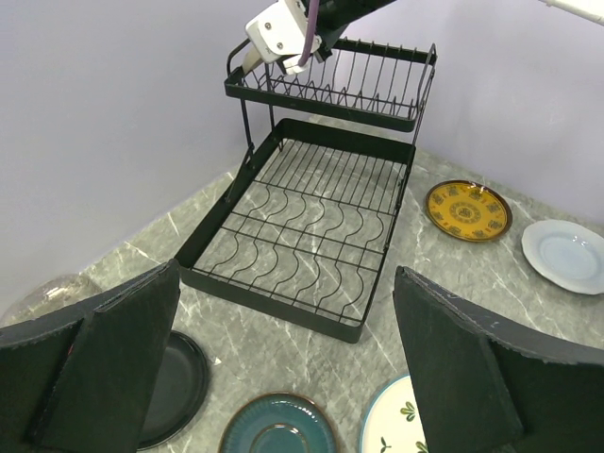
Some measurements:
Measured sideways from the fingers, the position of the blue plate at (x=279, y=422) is 2.0 centimeters to the left.
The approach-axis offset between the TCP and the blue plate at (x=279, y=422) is 2.2 centimeters.
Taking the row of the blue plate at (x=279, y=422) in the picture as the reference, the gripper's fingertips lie above it.
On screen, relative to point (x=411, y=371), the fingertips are higher.
